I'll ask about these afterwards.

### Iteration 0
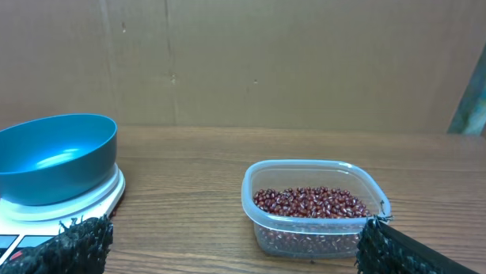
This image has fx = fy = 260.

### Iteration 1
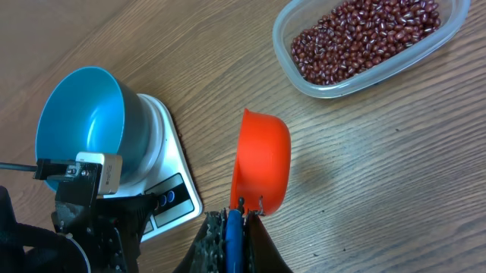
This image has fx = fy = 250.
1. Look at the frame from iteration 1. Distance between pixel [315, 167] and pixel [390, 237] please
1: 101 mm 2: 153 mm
1
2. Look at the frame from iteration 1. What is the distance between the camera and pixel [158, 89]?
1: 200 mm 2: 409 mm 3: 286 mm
2
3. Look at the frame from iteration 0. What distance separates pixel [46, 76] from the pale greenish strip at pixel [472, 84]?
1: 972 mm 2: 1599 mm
1
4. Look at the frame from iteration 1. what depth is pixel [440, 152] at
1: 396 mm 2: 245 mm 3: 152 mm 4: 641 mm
2
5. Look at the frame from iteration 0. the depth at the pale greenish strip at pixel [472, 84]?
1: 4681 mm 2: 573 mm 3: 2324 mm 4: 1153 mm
2
